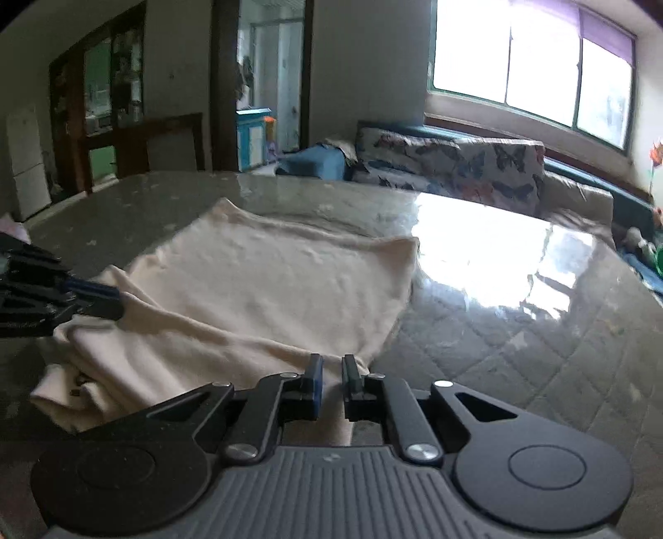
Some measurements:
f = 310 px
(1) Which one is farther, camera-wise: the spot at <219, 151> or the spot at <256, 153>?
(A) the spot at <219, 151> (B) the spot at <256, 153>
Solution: B
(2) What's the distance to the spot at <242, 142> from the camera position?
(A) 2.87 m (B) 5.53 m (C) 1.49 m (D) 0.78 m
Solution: A
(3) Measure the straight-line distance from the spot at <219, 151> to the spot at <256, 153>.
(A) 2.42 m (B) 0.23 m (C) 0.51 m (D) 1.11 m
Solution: D
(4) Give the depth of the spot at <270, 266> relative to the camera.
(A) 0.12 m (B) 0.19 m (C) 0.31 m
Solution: C
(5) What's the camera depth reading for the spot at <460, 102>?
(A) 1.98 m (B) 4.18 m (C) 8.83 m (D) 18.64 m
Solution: A
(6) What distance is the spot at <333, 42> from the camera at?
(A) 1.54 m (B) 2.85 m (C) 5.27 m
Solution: A
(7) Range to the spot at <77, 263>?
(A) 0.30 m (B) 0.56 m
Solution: A
